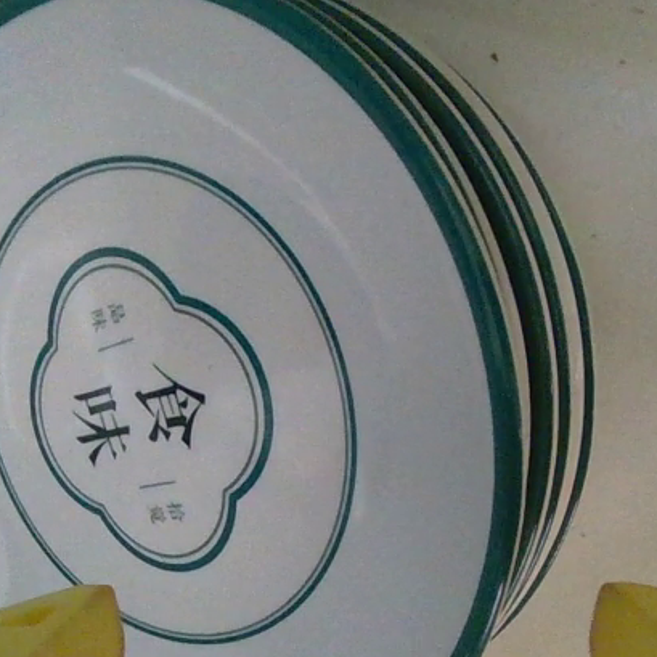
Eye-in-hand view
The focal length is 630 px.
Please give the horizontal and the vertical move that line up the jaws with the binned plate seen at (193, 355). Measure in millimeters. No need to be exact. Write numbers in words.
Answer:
Left: thirty-six millimetres, up: seventeen millimetres
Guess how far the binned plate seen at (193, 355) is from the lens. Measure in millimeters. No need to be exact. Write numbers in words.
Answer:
One hundred thirty-eight millimetres
